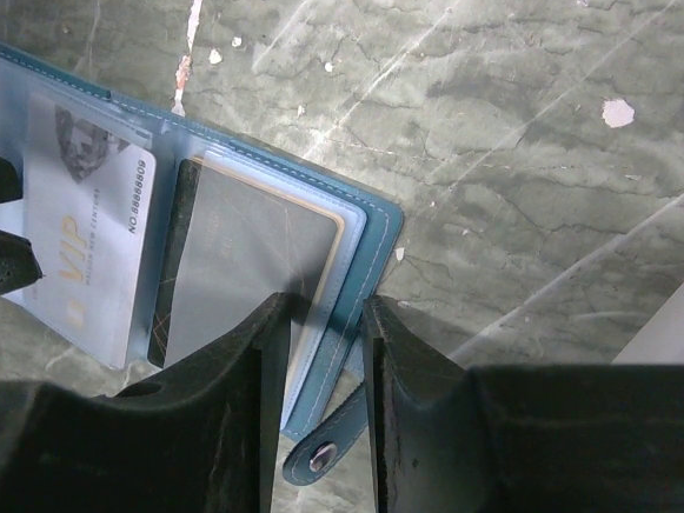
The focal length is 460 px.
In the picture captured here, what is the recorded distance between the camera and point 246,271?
15.1 centimetres

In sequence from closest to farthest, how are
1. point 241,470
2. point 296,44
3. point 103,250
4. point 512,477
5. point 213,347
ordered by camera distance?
1. point 512,477
2. point 241,470
3. point 213,347
4. point 296,44
5. point 103,250

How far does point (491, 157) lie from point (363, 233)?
0.04 meters

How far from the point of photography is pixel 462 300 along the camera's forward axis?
144 millimetres

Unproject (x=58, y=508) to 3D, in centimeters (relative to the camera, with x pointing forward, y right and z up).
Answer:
(3.5, -2.1, -1.9)

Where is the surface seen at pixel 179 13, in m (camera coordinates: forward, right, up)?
(0.135, -0.048, 0.072)

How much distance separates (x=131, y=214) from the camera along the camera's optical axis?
0.485ft

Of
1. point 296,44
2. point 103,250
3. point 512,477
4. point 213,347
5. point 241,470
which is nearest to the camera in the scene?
point 512,477

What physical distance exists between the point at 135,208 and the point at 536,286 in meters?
0.12

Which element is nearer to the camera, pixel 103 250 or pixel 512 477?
pixel 512 477

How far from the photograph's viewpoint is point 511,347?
0.14m

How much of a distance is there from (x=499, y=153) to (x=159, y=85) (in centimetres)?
10.6

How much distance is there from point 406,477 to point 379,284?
0.09 m

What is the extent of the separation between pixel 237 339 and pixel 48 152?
0.330ft

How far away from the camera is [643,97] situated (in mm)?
110

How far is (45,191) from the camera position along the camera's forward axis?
0.509 ft

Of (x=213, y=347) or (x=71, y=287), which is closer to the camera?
(x=213, y=347)

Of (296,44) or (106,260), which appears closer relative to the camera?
(296,44)

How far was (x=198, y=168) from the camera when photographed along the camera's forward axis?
144mm

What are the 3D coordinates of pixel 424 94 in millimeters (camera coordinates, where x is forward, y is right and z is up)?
(124, 22, 44)

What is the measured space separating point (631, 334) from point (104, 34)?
185 mm

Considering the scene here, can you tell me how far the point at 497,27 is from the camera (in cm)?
11.3

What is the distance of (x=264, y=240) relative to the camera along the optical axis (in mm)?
145
